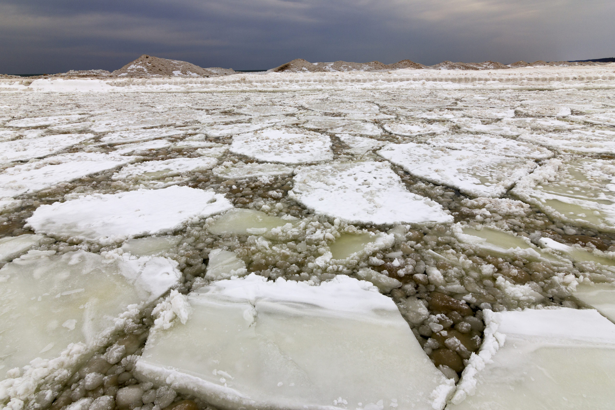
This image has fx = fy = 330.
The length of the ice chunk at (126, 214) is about 2.05 m.
